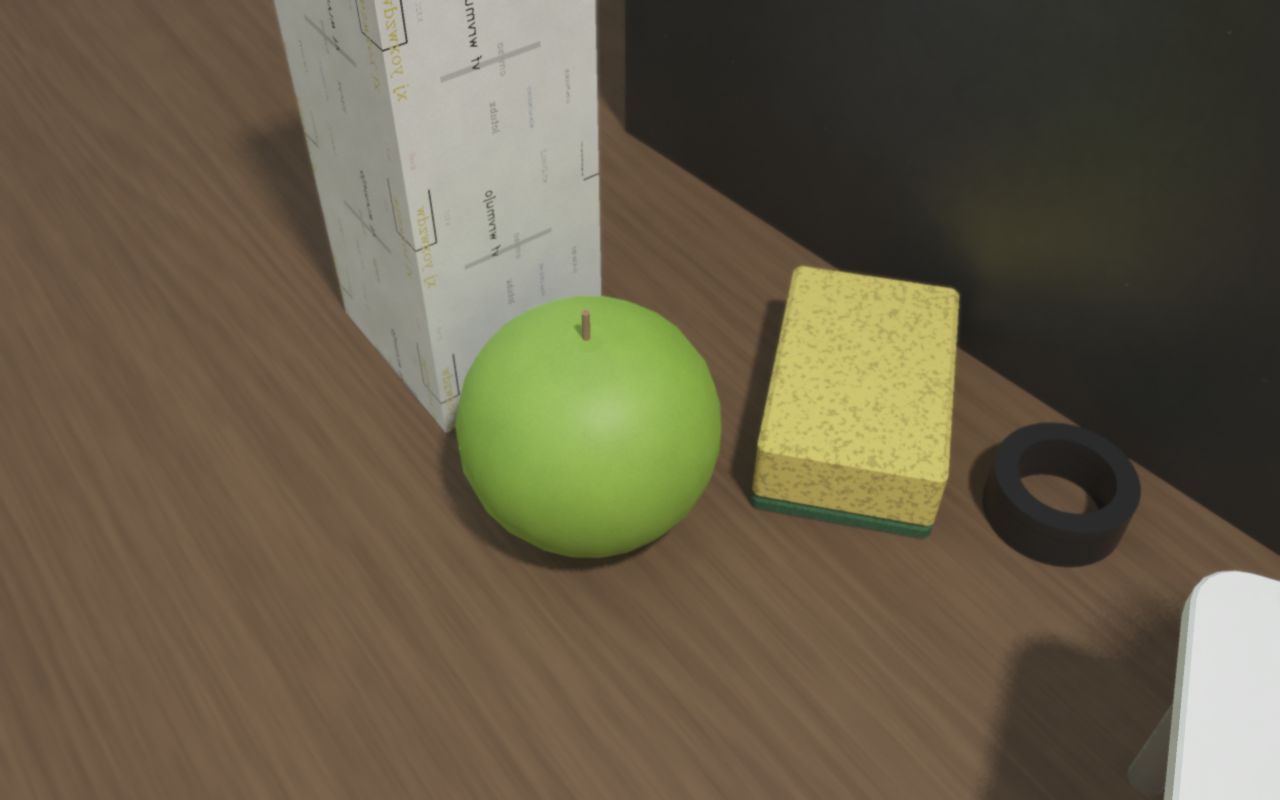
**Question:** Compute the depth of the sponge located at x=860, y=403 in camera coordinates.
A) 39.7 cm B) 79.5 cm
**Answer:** A) 39.7 cm

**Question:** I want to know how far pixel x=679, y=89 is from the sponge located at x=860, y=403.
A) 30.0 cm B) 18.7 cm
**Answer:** B) 18.7 cm

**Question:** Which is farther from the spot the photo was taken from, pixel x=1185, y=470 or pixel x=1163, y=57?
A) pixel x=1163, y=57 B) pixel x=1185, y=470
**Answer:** B) pixel x=1185, y=470

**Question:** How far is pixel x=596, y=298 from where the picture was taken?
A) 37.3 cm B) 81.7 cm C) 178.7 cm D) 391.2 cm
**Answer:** A) 37.3 cm

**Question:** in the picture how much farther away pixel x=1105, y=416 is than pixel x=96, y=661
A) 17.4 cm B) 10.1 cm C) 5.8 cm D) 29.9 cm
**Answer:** C) 5.8 cm

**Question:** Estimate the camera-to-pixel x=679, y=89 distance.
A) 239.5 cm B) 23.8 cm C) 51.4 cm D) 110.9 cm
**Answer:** C) 51.4 cm

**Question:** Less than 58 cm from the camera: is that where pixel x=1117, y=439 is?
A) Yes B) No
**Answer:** A) Yes

